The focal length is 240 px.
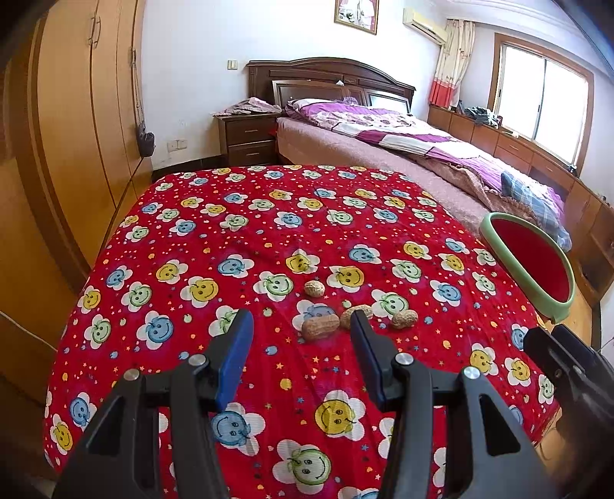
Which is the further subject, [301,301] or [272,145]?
[272,145]

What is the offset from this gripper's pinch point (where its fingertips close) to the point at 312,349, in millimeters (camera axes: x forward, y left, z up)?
(44, -7, -40)

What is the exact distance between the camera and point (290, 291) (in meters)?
0.217

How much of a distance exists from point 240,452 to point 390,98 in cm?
306.3

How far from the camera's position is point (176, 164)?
68.41 inches

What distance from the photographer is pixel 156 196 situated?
364 millimetres

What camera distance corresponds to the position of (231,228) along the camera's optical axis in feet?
0.955

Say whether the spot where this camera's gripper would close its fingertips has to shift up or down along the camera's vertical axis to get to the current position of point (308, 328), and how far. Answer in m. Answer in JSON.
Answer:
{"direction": "down", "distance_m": 0.023}

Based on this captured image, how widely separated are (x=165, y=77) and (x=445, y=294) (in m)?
2.158

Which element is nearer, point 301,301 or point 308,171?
point 301,301

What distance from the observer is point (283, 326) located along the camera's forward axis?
7.40 inches

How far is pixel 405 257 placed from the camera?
0.263 meters

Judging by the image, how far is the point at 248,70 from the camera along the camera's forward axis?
151.3 cm

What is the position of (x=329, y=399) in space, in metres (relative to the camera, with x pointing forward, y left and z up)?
(0.141, -0.017, -0.101)

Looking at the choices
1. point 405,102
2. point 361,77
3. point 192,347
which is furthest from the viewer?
point 405,102

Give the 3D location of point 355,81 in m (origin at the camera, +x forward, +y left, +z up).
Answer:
(1.950, -0.537, 1.807)

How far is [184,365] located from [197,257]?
0.199m

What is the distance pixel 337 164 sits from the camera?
3.726ft

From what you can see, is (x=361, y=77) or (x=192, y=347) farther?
(x=361, y=77)

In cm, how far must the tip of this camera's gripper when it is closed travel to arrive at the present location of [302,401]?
6.7

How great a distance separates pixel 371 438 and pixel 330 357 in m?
0.072

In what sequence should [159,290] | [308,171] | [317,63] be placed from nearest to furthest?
[159,290], [308,171], [317,63]

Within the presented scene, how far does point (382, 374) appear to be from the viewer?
0.070 m

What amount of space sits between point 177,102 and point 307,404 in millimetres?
2115

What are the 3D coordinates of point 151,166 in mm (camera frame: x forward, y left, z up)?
(1596, 1294, 746)

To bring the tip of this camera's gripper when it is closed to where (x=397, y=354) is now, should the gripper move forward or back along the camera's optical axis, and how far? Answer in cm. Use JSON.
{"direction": "back", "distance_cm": 5.4}

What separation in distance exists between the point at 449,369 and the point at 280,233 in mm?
238
